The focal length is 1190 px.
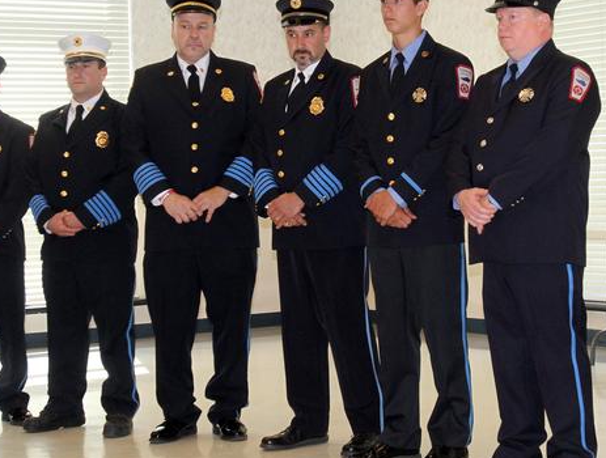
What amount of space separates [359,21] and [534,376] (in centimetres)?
592

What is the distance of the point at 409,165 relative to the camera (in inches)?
173

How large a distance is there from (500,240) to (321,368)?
1.08 meters

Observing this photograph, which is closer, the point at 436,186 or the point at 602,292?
the point at 436,186

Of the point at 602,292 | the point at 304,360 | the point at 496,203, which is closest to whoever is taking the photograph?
the point at 496,203

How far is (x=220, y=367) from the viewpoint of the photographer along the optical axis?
16.7ft

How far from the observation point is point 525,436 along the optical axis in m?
4.23

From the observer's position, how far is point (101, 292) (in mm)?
5341

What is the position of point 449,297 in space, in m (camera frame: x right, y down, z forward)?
(0.54, 0.25, 4.36)

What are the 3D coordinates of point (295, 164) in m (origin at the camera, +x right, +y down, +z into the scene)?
(-0.03, -0.26, 4.76)

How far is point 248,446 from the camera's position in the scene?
194 inches

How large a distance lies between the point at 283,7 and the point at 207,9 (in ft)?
1.30

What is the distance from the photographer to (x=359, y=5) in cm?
968

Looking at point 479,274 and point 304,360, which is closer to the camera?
point 304,360

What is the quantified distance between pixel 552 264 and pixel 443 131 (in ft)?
2.23

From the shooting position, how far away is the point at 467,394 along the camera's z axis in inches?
172

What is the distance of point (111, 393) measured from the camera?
535 centimetres

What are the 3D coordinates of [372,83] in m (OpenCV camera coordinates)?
(0.27, -0.56, 4.58)

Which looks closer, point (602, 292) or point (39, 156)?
point (39, 156)

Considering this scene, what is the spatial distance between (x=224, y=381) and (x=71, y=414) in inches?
34.4

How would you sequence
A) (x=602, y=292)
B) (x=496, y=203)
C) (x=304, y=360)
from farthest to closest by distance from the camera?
(x=602, y=292) > (x=304, y=360) > (x=496, y=203)

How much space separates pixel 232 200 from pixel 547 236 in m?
1.50

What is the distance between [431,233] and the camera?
436cm
